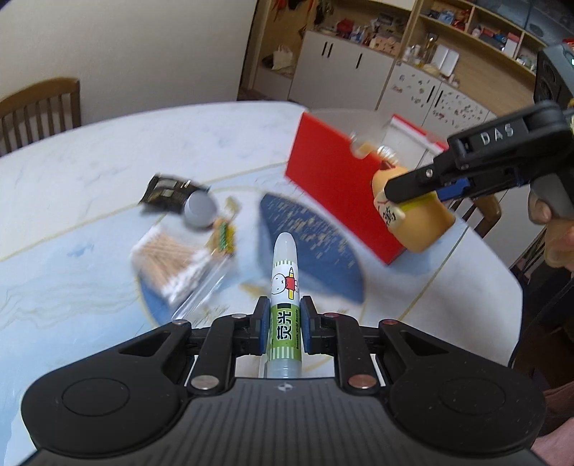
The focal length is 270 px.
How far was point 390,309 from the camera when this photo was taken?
0.908ft

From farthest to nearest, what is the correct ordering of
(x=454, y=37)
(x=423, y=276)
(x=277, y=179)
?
(x=454, y=37) > (x=277, y=179) > (x=423, y=276)

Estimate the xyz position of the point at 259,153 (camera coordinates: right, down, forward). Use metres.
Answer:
(-0.043, -0.146, 0.445)

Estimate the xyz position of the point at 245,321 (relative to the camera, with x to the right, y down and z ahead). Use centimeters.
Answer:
(-1.6, 3.3, 10.4)

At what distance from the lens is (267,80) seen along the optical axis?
2.697 meters

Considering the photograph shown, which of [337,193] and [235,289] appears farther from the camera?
[337,193]

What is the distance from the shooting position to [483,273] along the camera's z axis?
0.369m

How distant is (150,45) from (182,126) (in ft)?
2.619

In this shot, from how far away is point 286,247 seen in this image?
17.5cm

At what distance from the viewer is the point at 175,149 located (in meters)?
0.401

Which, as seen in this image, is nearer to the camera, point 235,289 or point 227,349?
point 227,349

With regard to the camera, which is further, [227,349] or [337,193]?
[337,193]

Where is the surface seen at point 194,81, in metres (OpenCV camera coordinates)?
(-0.442, -0.768, 1.103)

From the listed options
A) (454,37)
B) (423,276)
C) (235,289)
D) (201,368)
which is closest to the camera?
(201,368)

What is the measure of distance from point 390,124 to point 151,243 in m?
0.510

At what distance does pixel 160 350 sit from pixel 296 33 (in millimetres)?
3137

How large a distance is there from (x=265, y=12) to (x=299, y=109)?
2.678 meters

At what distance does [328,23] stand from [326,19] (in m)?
0.049

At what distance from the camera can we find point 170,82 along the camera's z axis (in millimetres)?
1022

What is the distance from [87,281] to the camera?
211 millimetres

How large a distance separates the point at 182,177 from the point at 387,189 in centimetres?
28.3

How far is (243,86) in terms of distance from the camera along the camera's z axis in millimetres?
2924

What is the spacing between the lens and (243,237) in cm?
30.1
